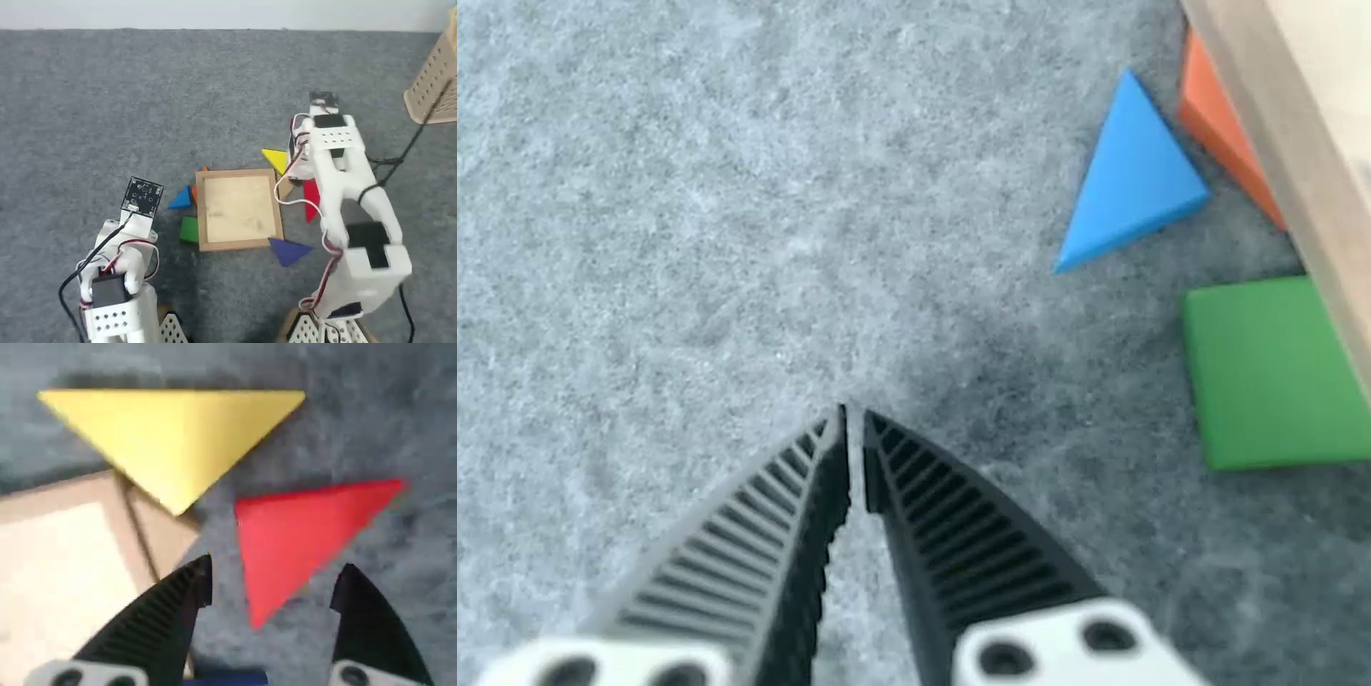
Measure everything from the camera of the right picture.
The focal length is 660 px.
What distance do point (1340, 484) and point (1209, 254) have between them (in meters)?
0.048

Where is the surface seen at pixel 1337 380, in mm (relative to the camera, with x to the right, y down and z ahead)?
(68, 6, 109)

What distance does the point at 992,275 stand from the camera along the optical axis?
0.141 metres

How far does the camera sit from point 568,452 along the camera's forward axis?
160 millimetres

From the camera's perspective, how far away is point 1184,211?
129mm

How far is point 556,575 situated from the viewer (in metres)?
0.157

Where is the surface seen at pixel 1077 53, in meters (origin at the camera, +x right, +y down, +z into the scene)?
(0.034, -0.061, 0.142)

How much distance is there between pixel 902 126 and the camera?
5.87 inches

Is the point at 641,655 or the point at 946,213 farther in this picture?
the point at 946,213

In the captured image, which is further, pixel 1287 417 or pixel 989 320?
pixel 989 320

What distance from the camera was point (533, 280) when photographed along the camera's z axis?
0.550 feet

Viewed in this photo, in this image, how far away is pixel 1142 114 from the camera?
13.0 cm

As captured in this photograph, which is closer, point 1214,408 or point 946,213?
point 1214,408

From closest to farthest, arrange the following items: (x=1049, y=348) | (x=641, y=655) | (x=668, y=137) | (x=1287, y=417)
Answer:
(x=641, y=655)
(x=1287, y=417)
(x=1049, y=348)
(x=668, y=137)

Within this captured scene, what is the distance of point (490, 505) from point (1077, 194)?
0.516 feet

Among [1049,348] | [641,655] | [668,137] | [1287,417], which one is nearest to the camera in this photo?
[641,655]

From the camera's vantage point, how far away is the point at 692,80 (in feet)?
0.535

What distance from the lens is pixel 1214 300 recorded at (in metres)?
0.116

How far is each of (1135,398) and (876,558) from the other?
6.1 centimetres

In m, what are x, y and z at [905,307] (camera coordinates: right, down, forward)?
(-0.002, -0.008, 0.144)

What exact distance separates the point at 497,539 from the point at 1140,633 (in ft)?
0.508

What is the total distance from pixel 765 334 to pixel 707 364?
16 millimetres

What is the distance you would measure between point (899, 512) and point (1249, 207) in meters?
0.090
